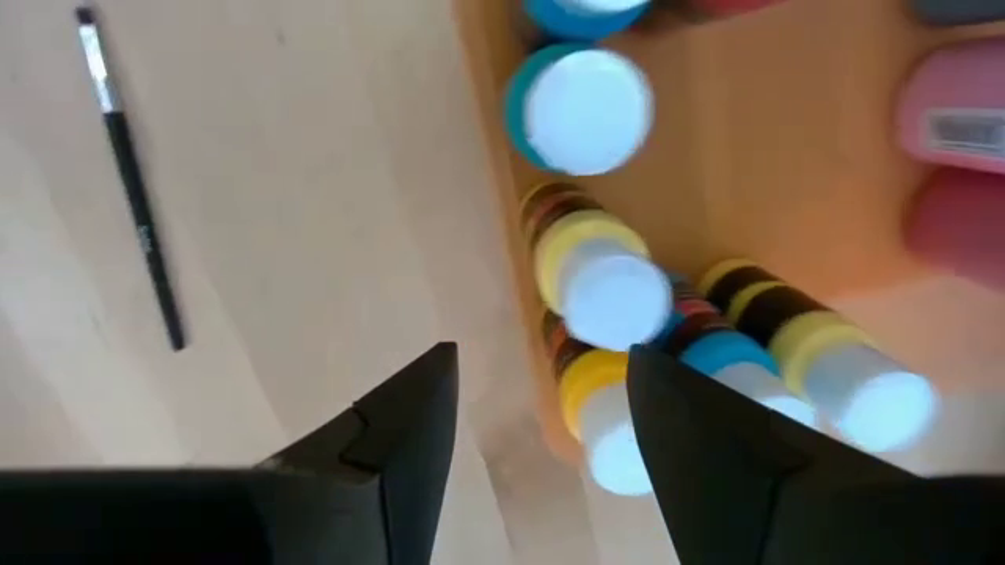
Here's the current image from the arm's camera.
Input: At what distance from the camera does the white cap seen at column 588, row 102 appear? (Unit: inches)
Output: 4.4
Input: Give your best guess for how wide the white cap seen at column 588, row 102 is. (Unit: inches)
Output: 1.1
